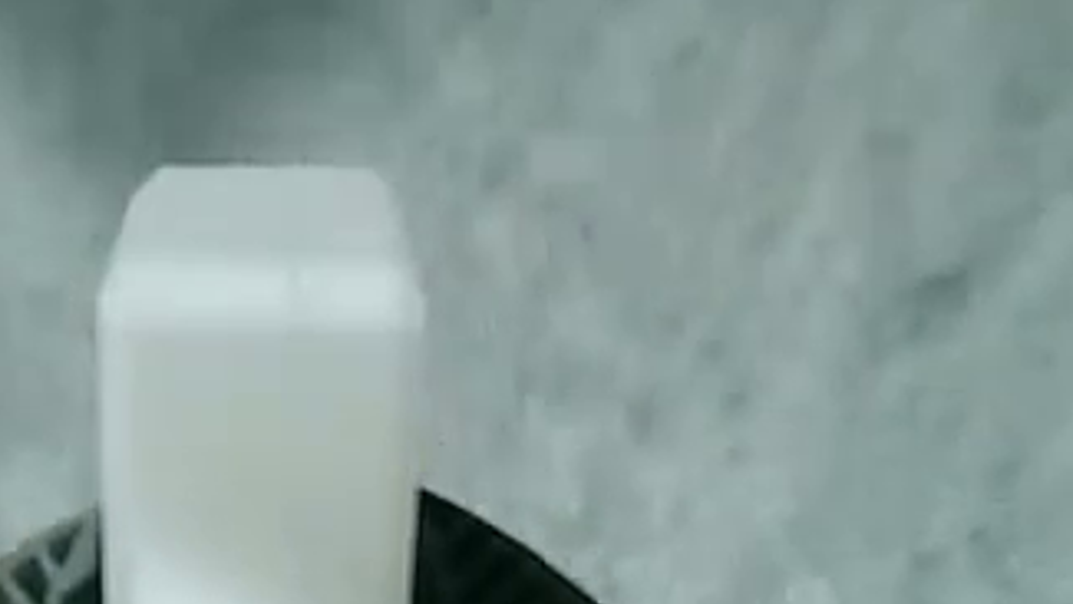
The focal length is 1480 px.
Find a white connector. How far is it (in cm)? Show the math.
Position in the image: (262, 371)
Edge pixels: (100, 537), (414, 537)
Size in the image = 414 − 100 = 314 px
Real size ≈ 2.2 cm
Distance = focal length × real size ÷ size in the image = 1480 × 2.2 ÷ 314 = 10.4 cm
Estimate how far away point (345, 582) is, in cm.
10.6
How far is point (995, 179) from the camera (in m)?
0.184
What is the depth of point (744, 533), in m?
0.202
